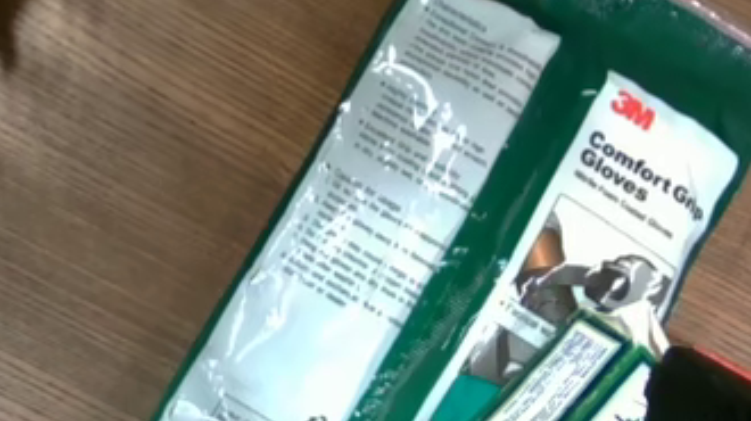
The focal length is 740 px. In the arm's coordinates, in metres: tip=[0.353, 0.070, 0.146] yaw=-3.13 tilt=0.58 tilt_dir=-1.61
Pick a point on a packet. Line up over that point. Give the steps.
Packet: pixel (322, 369)
Going straight down, the gripper lands at: (254, 292)
Gap right in the image ≈ 0.021 m
Gap up in the image ≈ -0.023 m
Image right, in the arm's axes = (cos(yaw), sin(yaw)) = (cos(-3.13), sin(-3.13)) = (-1.000, -0.012)
Image up, in the arm's axes = (-sin(yaw), cos(yaw)) = (0.012, -1.000)
Move = gap right · image right + gap up · image up = 0.021 · (-1.000, -0.012) + (-0.023) · (0.012, -1.000) = (-0.021, 0.023) m
Goal = tip + move = (0.353, 0.070) + (-0.021, 0.023) = (0.332, 0.093) m
Length of the move = √((-0.021)² + 0.023²) = 0.031 m
Lined up before the move (within 0.02 m)? 0.031 ≥ 0.02, so no
